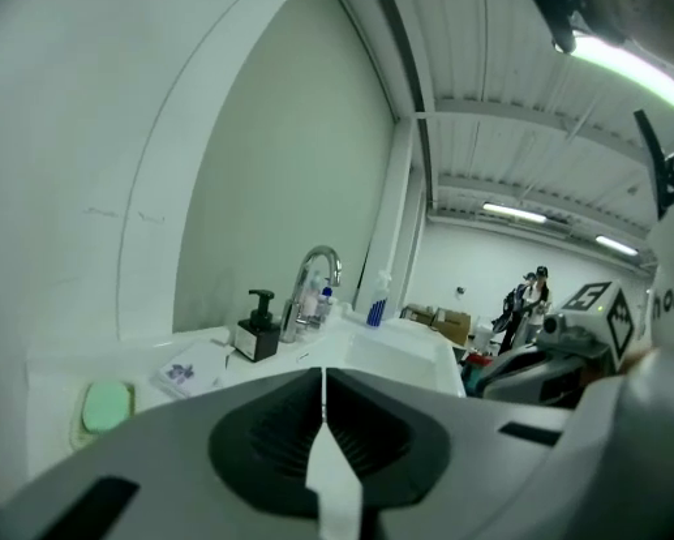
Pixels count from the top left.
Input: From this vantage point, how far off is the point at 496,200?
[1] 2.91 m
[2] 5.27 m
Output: [1]
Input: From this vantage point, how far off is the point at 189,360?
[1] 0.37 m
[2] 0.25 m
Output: [2]
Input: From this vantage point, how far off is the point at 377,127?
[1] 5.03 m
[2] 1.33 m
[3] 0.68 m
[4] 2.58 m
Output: [2]
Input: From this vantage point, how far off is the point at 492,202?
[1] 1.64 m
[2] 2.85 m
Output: [2]
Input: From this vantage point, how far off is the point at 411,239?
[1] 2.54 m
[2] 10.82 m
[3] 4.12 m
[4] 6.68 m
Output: [1]
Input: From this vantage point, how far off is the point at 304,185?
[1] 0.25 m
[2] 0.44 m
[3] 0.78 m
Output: [3]
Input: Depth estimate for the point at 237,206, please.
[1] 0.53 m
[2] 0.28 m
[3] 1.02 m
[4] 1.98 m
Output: [1]
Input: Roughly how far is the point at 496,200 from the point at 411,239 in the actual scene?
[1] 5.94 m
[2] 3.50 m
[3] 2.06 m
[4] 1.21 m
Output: [3]
